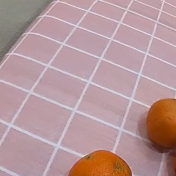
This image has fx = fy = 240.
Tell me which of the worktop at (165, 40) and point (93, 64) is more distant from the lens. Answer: the worktop at (165, 40)
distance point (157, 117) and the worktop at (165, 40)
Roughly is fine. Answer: 151 mm
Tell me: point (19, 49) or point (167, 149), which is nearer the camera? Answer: point (167, 149)
